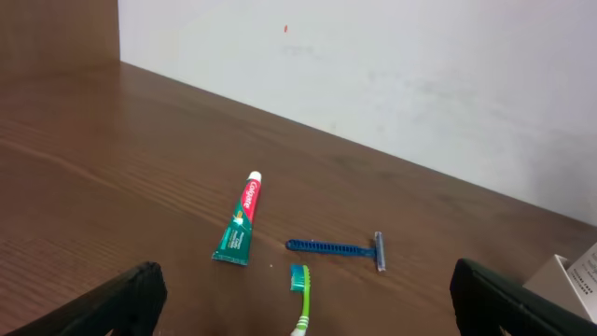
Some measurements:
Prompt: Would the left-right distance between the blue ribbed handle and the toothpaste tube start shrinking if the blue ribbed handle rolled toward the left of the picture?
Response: Yes.

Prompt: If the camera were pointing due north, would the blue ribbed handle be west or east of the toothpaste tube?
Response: East.

